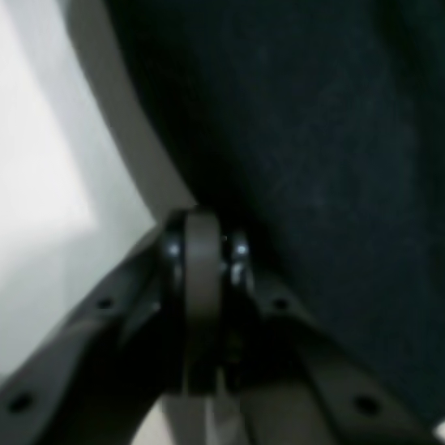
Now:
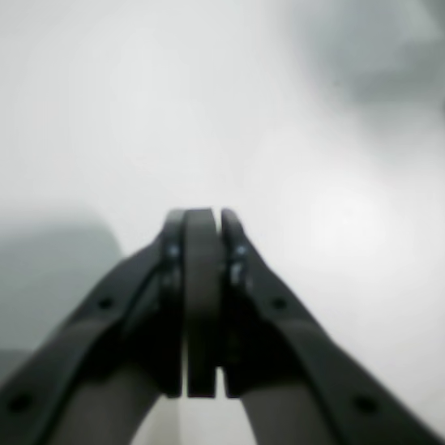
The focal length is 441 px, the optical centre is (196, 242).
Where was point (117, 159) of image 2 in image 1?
[58, 123]
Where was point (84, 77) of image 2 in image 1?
[7, 17]
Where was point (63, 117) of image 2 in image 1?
out of view
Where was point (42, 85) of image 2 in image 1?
out of view
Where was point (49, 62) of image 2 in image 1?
out of view
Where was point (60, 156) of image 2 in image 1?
out of view
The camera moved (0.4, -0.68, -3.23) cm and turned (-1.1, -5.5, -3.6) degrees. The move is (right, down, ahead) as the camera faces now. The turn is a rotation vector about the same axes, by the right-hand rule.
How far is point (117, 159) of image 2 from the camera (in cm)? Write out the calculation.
Match in image 1: (58, 123)
Lens distortion: small
Corrected for the turn = (58, 123) rotated by (1.1, 5.5, 3.6) degrees = (110, 110)
Shift in y = 110 - 159 = -49 px
Pixels from centre = 110 - 242 = -132 px
Depth = (focal length * move down - pixels from centre * move ahead) / shift = (441 * (-0.68) - (-132) * (-3.23)) / (-49) = (-299.88 - 426.36) / (-49) = -726.24 / (-49) = 14.8 cm
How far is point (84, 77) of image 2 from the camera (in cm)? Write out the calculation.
Match in image 1: (7, 17)
Lens distortion: small
Corrected for the turn = (7, 17) rotated by (1.1, 5.5, 3.6) degrees = (68, 4)
Shift in y = 4 - 77 = -73 px
Pixels from centre = 4 - 242 = -238 px
Depth = (focal length * move down - pixels from centre * move ahead) / shift = (441 * (-0.68) - (-238) * (-3.23)) / (-73) = (-299.88 - 768.74) / (-73) = -1068.62 / (-73) = 14.6 cm
